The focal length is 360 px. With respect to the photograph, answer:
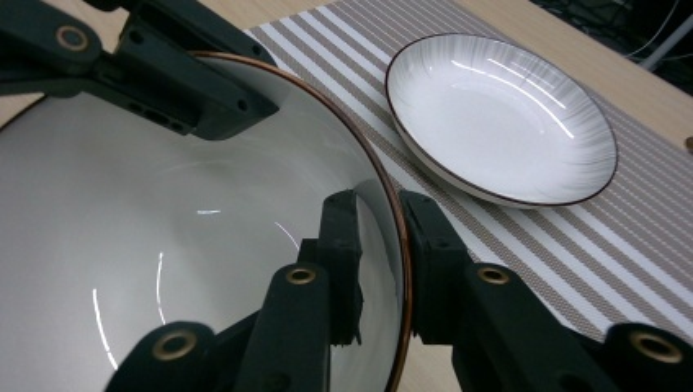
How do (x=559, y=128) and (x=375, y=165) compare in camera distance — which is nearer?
(x=375, y=165)

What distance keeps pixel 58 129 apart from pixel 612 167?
309 mm

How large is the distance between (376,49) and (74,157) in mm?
291

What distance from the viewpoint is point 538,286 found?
225 millimetres

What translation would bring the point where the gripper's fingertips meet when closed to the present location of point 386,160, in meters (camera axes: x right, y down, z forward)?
(0.021, -0.032, 0.150)

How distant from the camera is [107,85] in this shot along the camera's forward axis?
0.260ft

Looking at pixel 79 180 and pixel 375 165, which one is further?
pixel 79 180

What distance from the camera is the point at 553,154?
0.935 ft

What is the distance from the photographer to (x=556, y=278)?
23.1 cm

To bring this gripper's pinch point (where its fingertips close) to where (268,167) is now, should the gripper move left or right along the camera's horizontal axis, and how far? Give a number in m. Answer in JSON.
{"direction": "left", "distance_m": 0.035}

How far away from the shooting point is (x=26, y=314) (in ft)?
0.34

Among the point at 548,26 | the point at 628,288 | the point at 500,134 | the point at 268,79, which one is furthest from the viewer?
the point at 548,26

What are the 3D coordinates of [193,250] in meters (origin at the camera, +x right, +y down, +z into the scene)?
(-0.059, 0.021, 0.138)

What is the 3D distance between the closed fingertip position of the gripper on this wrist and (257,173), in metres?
0.04

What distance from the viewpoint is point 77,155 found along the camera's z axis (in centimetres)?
9.8

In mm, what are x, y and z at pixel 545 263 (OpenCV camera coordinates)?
(133, 45, 236)

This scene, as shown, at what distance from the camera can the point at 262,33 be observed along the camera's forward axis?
1.061 ft

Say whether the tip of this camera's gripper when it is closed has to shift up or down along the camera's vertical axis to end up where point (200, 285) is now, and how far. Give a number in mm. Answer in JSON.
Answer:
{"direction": "down", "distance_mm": 28}

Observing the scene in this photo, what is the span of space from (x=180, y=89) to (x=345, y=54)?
0.27 meters

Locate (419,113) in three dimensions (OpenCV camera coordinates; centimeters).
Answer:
(5.9, -6.6, 28.6)

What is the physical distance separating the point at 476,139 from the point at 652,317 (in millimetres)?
164

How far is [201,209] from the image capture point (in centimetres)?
13.2

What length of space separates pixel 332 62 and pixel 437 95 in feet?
0.32

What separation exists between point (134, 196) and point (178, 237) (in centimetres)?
2.5

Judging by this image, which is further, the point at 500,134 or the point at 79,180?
the point at 500,134

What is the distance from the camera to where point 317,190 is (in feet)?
0.38

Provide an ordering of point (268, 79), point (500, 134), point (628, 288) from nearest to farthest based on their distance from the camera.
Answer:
1. point (268, 79)
2. point (628, 288)
3. point (500, 134)
